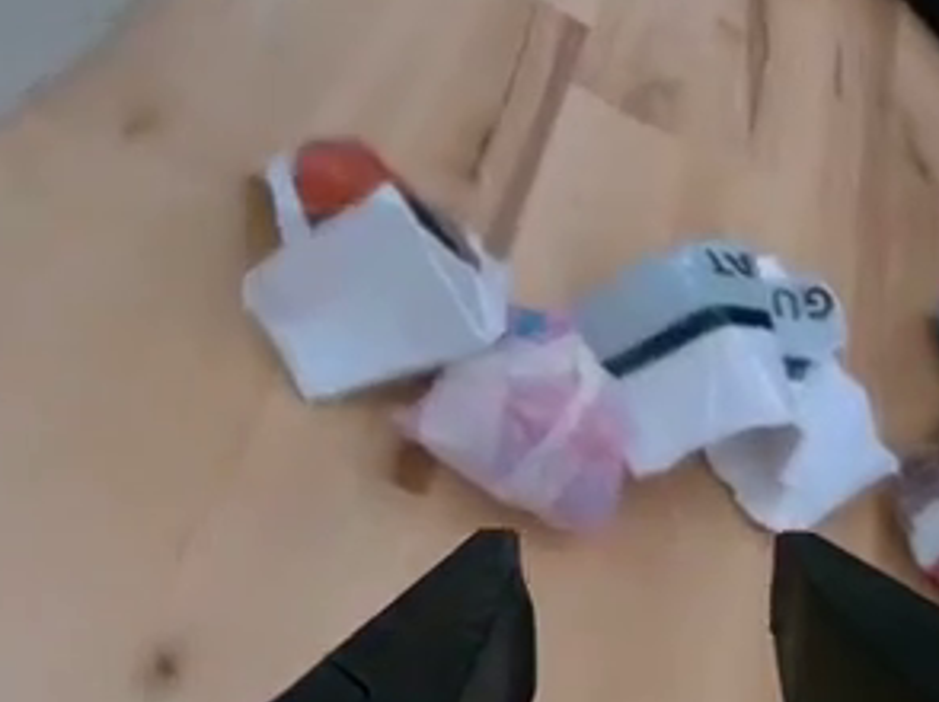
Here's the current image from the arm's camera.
the pink wad aperture needed = 5 cm
